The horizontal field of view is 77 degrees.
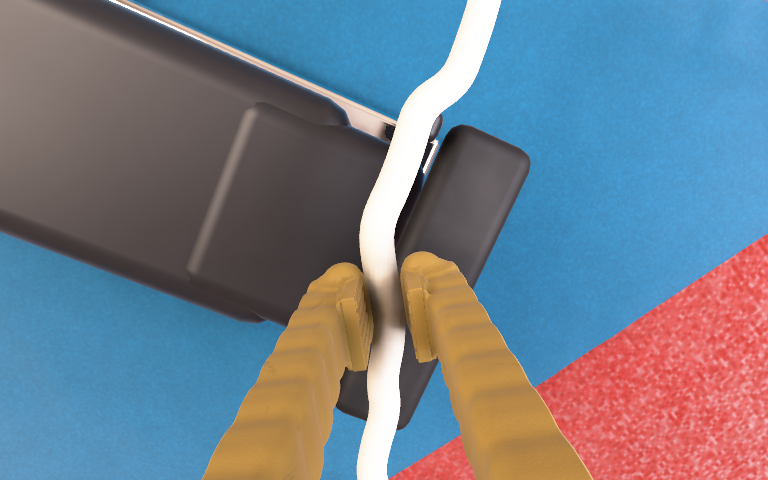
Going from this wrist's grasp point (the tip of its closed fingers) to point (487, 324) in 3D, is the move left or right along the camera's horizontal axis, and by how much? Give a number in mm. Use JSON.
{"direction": "right", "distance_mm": 32}

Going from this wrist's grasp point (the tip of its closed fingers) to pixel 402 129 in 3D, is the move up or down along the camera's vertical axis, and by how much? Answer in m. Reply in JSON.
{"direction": "up", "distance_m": 0.079}

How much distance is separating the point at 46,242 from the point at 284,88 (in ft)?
0.54

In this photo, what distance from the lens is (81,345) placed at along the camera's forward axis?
382 millimetres

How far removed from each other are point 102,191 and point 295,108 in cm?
11.8

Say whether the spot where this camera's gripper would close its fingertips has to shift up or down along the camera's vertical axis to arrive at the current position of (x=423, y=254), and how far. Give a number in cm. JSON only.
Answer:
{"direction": "up", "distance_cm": 2.3}

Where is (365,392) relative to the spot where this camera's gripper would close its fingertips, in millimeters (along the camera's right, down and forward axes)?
(-12, 57, 45)

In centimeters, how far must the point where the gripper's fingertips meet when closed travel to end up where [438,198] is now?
6.4

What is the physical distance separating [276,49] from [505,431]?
0.32 m

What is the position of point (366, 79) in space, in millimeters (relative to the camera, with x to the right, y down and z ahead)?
(-13, -117, 354)

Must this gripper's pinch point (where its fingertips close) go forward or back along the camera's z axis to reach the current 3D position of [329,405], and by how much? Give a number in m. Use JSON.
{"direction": "back", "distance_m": 0.076}

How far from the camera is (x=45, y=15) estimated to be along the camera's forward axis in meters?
0.25

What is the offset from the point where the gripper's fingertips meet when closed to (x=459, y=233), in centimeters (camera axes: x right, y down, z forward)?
(3.9, -3.3, 2.9)

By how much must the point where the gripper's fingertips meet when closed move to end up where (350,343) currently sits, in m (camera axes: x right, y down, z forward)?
(-0.015, 0.013, -0.033)

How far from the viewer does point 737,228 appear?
15.38 inches

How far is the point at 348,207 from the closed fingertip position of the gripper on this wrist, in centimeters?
6.9

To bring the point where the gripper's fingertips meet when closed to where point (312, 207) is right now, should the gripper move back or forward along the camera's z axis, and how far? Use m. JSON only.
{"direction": "forward", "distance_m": 0.044}

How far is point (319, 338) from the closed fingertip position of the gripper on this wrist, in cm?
7.0

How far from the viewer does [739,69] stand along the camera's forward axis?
0.36 meters

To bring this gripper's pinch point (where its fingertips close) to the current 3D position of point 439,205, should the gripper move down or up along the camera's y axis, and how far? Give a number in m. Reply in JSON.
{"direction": "up", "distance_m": 0.048}
